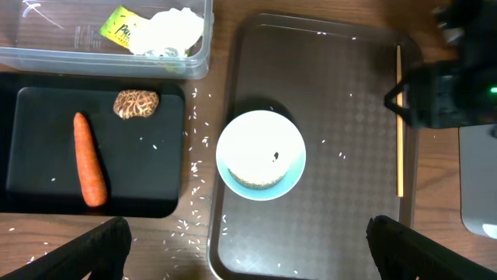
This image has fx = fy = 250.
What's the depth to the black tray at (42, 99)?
around 14.7in
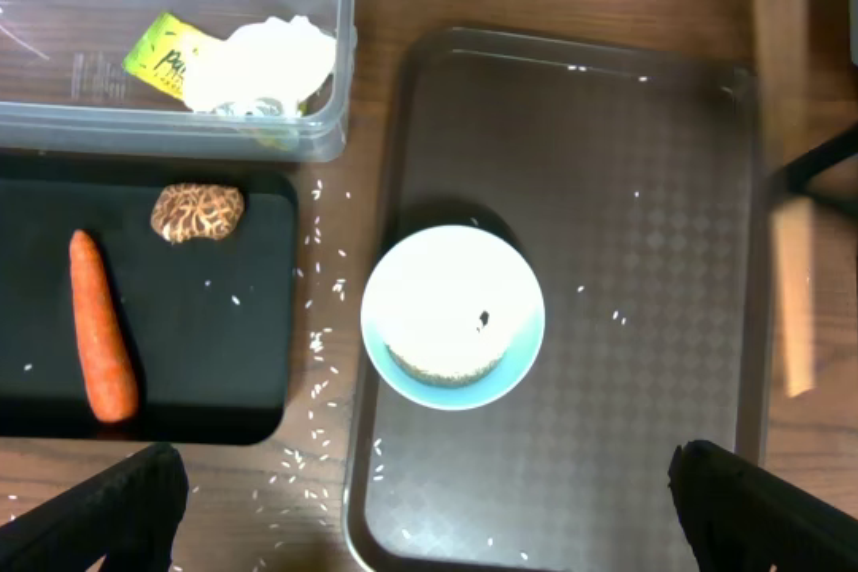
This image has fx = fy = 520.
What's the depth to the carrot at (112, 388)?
around 13.5in
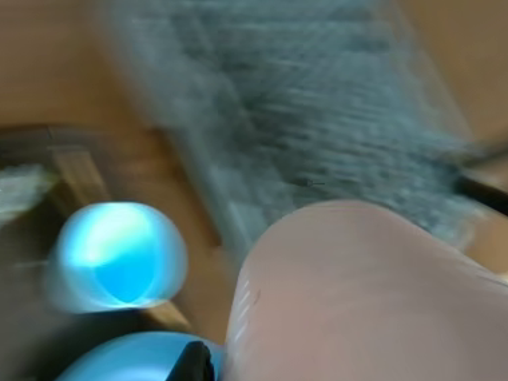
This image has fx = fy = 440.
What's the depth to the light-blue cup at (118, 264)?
around 13.2in
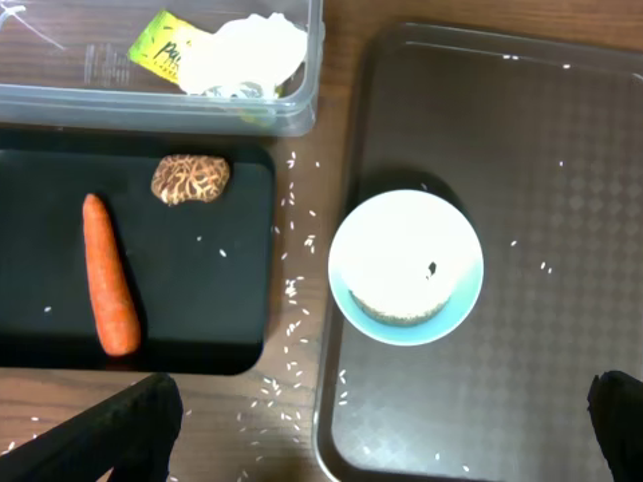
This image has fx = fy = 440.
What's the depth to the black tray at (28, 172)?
around 14.7in
